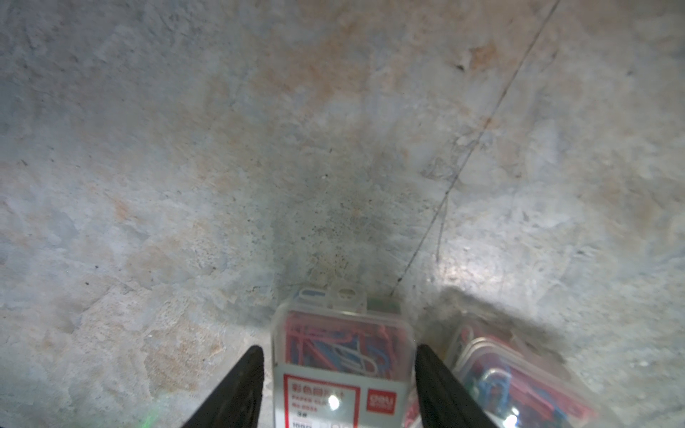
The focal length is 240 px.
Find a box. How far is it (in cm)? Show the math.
Pixel: (343, 346)
Edge pixels: (272, 357), (414, 357)
Apparent size = 414 - 272 = 142 px
Actual size ≈ 5.5 cm
Distance from the camera = focal length * actual size / apparent size = 240 * 5.5 / 142 = 9.3 cm
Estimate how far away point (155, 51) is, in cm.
8.9
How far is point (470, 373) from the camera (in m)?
0.095
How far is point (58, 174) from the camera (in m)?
0.109
